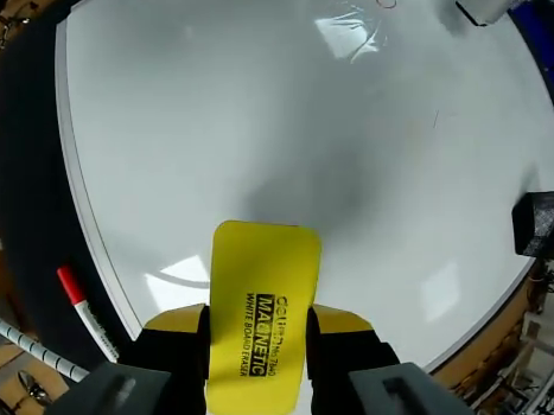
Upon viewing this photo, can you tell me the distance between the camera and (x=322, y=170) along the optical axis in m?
0.191

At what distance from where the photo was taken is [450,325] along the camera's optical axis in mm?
212

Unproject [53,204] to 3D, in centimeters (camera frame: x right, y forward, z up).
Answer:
(-20.6, 16.4, 0.1)

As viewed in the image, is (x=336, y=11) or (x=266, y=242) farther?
(x=336, y=11)

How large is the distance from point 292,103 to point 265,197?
7.8 cm

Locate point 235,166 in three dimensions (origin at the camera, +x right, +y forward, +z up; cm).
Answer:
(-3.1, 18.3, 3.0)

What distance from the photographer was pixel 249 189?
18.4 cm

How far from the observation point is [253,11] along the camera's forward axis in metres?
0.184

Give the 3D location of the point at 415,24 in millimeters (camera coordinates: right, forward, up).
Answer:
(174, 206, 217)

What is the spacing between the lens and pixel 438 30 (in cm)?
21.1

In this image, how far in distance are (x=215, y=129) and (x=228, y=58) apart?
67 mm

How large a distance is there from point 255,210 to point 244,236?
0.088m

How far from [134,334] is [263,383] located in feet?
0.480

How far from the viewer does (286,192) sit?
187 mm

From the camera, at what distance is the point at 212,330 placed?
0.093 metres

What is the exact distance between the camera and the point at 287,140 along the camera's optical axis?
0.614ft

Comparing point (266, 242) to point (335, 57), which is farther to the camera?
point (335, 57)

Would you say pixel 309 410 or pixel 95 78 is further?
pixel 309 410

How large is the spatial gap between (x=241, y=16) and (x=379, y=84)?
14.4 cm

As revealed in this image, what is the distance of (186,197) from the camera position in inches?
7.02

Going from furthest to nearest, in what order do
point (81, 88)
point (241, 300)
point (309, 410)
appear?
point (309, 410), point (81, 88), point (241, 300)

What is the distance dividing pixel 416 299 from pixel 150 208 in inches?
9.92

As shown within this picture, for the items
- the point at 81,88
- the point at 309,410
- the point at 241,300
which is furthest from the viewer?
the point at 309,410
